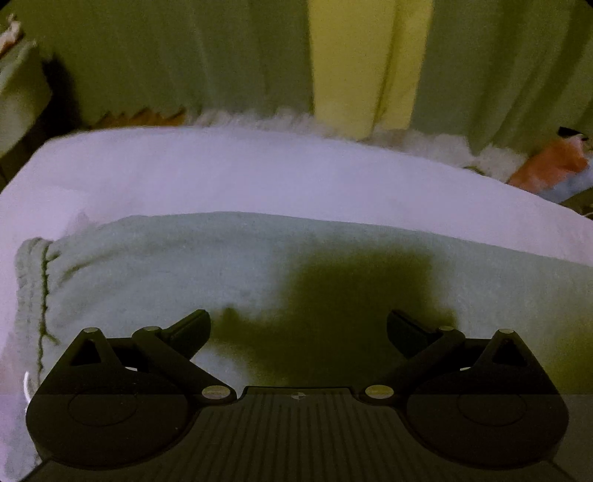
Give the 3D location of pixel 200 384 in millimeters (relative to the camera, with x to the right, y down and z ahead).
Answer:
(-27, 37, 65)

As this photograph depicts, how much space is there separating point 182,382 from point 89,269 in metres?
0.181

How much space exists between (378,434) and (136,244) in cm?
20.5

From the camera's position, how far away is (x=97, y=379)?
53 millimetres

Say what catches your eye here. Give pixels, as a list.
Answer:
- lavender bedcover (259, 174)
- green curtain (148, 56)
- pale green pants (185, 267)
- lilac-covered bed (222, 171)

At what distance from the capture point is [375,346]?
0.160 meters

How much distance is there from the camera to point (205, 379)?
6.7 centimetres

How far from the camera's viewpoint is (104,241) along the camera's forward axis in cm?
18.7

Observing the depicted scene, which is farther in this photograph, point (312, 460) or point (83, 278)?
point (83, 278)

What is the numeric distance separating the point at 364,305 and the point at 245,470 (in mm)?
144

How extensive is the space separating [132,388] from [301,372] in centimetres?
11.5

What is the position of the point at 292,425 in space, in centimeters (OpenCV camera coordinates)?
(-0.2, 3.8, 5.0)

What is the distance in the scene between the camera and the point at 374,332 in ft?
0.539

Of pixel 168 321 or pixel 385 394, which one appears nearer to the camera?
pixel 385 394

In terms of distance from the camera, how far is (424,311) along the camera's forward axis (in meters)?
0.170

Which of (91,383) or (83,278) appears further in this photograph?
(83,278)

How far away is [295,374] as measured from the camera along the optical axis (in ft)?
0.500

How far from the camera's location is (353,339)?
16.2 centimetres
